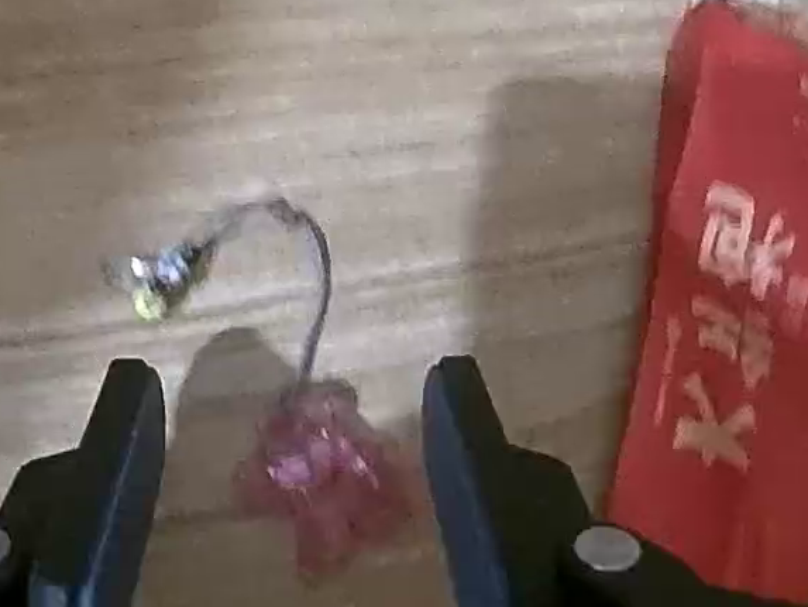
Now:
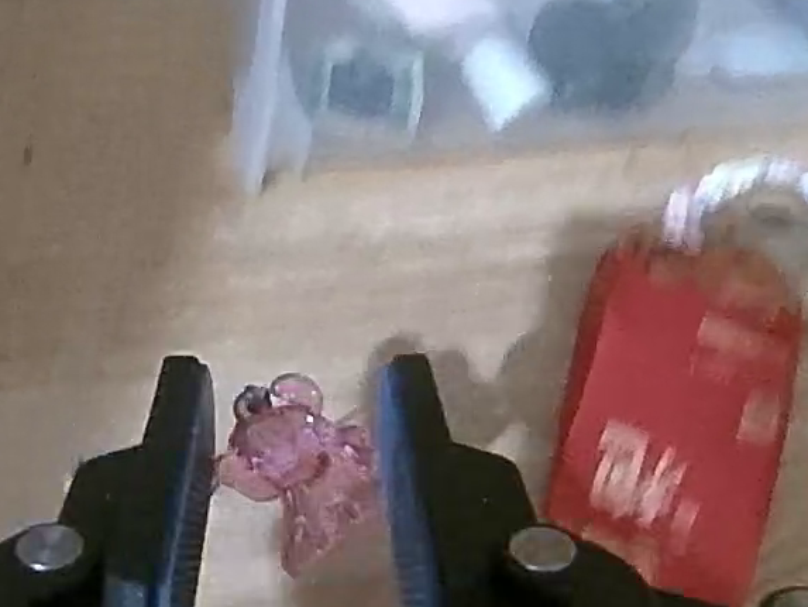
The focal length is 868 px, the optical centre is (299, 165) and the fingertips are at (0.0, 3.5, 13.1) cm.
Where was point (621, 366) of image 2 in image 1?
[720, 124]
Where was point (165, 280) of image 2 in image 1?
[204, 33]
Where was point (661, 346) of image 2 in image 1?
[760, 106]
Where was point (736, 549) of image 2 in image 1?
out of view
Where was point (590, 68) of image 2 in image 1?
out of view
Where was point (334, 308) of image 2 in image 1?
[396, 59]
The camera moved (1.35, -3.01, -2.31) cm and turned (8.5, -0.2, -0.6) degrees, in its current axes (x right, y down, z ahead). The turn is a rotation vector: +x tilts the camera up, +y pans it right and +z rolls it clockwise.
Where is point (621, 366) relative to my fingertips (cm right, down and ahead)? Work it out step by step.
In image 1: (720, 124)
Lens distortion: too large to triangulate
Depth ≈ 18.8 cm
Right of the camera ≈ 7.5 cm
Down from the camera ≈ 4.7 cm
From the fingertips = (right, down, depth) - fingertips = (7.5, 4.7, 18.8) - (0.0, 3.5, 13.1) = (7.5, 1.2, 5.7) cm
Between the fingers? no
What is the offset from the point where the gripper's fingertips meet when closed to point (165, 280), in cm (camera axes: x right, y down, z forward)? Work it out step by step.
In image 1: (204, 33)
Lens distortion: small
Without the rotation = (204, 33) rotated by (-8.5, 0.2, 0.6) degrees = (209, 162)
Shift in y = 162 - 280 = -118 px
Pixels from centre = 162 - 165 = -3 px
Depth = (focal length · move down - pixels from centre · move ahead) / shift = (868 · (-3.01) - (-3) · (-2.31)) / (-118) = (-2612.68 - 6.93) / (-118) = -2619.61 / (-118) = 22.2 cm
Right of the camera = (x - centre x) · depth / focal length = (165 - 299) · 22.2 / 868 = -3.4 cm
Down from the camera = (y - centre y) · depth / focal length = (280 - 165) · 22.2 / 868 = 2.9 cm
From the fingertips = (right, down, depth) - fingertips = (-3.4, 2.9, 22.2) - (0.0, 3.5, 13.1) = (-3.4, -0.6, 9.1) cm
Between the fingers? no
